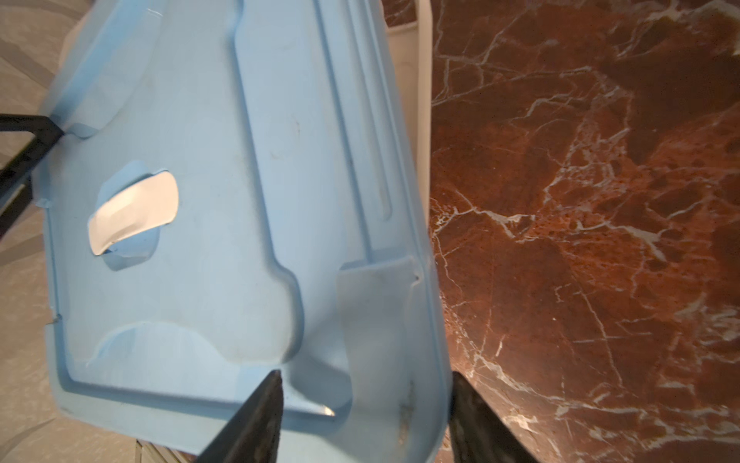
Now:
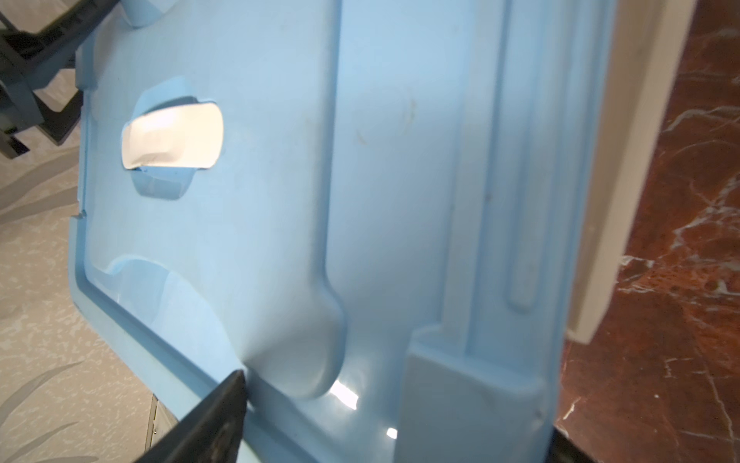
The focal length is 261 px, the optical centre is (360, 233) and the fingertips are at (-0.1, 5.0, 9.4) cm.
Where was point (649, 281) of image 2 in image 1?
[534, 230]
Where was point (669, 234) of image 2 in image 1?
[541, 192]
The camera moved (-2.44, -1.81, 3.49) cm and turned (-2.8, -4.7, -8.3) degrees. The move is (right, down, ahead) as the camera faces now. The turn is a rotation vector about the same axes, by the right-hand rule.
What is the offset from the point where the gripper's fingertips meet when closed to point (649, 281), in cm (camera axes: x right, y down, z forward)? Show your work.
Same point in image 1: (534, 230)
Lens distortion: small
With the camera's turn undone = (534, 230) rotated by (2.8, 4.7, 8.3) degrees = (566, 245)
Parallax in x = 566 - 649 = -83 px
Pixels from centre = 566 - 360 = 206 px
Depth = (focal length * move right - pixels from centre * move ahead) / parallax = (261 * (-2.44) - 206 * 3.49) / (-83) = (-636.84 - 718.94) / (-83) = -1355.78 / (-83) = 16.3 cm
Right of the camera ≈ 18.2 cm
Down from the camera ≈ 2.8 cm
From the fingertips = (right, down, depth) - fingertips = (18.2, 2.8, 16.3) - (-0.1, 5.0, 9.4) = (18.3, -2.2, 6.9) cm
If I closed now, would that point be between the fingertips? no
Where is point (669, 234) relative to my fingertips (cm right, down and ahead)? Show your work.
Same point in image 1: (541, 192)
Lens distortion: small
With the camera's turn undone = (541, 192) rotated by (2.8, 4.7, 8.3) degrees = (581, 206)
Parallax in x = 581 - 669 = -88 px
Pixels from centre = 581 - 360 = 221 px
Depth = (focal length * move right - pixels from centre * move ahead) / parallax = (261 * (-2.44) - 221 * 3.49) / (-88) = (-636.84 - 771.29) / (-88) = -1408.13 / (-88) = 16.0 cm
Right of the camera = (x - centre x) * depth / focal length = (669 - 360) * 16.0 / 261 = 18.9 cm
Down from the camera = (y - centre y) * depth / focal length = (234 - 233) * 16.0 / 261 = 0.1 cm
From the fingertips = (right, down, depth) - fingertips = (18.9, 0.1, 16.0) - (-0.1, 5.0, 9.4) = (19.0, -4.9, 6.6) cm
If I closed now, would that point be between the fingertips? no
